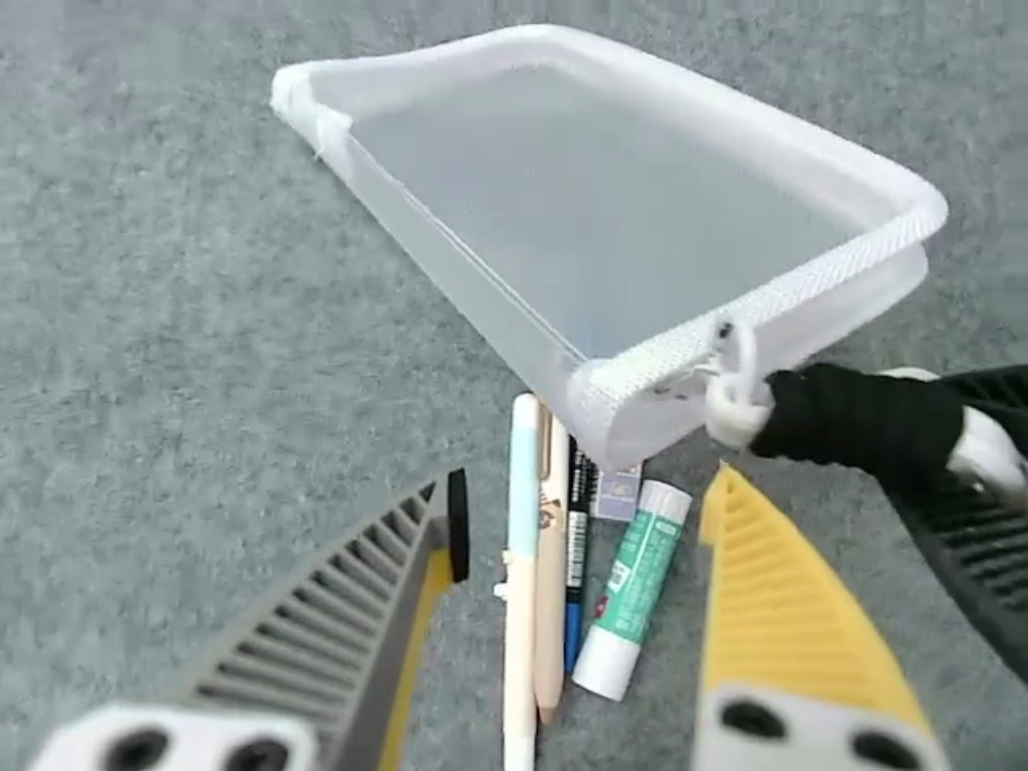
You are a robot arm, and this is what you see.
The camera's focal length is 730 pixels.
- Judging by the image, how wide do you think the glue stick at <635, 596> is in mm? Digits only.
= 19
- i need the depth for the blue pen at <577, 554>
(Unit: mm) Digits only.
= 279
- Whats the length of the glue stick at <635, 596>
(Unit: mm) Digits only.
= 80
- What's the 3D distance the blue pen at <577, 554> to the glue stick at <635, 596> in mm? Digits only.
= 26
